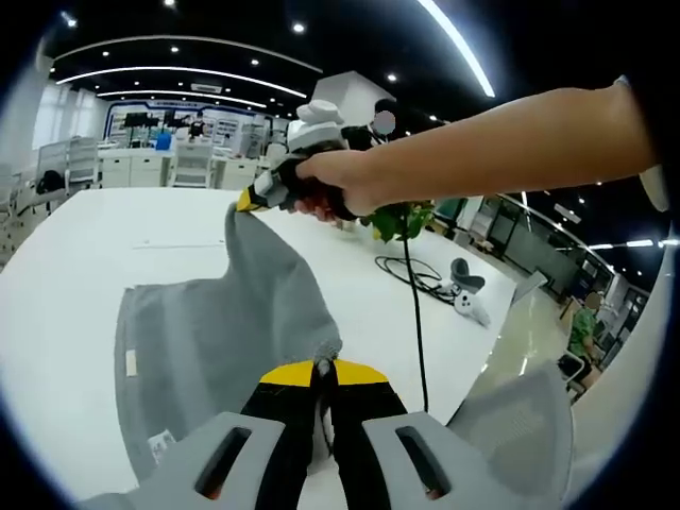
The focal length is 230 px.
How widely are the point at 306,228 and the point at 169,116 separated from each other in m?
5.683

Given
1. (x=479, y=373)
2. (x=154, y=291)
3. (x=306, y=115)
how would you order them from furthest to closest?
(x=479, y=373), (x=154, y=291), (x=306, y=115)

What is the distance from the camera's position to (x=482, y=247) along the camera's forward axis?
5.315 meters

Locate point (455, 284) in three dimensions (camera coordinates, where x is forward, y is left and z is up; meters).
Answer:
(0.715, -0.432, -0.088)

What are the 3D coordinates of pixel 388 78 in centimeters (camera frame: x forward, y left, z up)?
(269.0, -88.6, 292.5)

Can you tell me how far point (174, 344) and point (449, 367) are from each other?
1.538ft

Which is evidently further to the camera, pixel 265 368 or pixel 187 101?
pixel 187 101

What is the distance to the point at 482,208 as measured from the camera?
5.497 meters

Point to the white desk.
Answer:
[64,267]

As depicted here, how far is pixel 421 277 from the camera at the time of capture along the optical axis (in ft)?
2.399

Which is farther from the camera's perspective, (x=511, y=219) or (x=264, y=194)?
(x=511, y=219)

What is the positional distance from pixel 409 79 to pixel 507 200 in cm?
464.4

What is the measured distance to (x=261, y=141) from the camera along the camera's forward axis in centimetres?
307.1

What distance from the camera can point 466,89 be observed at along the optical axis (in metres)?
2.130

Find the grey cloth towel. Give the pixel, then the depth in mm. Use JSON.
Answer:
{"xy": [214, 329], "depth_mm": 287}

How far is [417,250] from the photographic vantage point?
104.5 cm

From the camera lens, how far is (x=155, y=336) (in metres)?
0.229

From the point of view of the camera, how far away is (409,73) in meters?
2.377

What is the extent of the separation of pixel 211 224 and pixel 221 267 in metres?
0.246
